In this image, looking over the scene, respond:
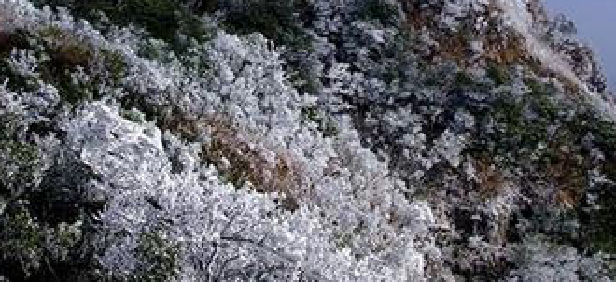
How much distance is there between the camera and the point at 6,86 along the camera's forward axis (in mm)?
12820

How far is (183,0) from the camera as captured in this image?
2373cm

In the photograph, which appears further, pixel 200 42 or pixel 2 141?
pixel 200 42

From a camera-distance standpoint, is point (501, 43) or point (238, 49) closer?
point (238, 49)

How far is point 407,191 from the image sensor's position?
2032 cm

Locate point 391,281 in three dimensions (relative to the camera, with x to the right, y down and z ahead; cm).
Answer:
(106, 179, 1241)

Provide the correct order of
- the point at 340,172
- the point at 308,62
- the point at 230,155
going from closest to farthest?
the point at 230,155 → the point at 340,172 → the point at 308,62

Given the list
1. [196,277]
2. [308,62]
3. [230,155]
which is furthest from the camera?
[308,62]

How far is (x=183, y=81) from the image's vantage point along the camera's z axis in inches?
666

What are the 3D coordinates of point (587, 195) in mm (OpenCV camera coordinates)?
(6509, 1267, 22370)

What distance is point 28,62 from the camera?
44.0ft

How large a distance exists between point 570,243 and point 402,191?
413 cm

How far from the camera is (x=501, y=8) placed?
27883mm

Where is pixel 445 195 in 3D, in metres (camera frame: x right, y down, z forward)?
(2.98, 1.18, 21.03)

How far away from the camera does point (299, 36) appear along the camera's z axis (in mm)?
23671

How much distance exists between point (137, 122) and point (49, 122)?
118 centimetres

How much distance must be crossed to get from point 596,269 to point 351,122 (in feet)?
20.2

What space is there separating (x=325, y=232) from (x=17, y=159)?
397 cm

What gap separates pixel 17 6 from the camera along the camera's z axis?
16.7 metres

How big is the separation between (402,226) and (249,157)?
185 inches

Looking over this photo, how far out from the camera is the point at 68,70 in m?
13.9

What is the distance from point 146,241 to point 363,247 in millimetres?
5260

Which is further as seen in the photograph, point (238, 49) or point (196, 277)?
point (238, 49)
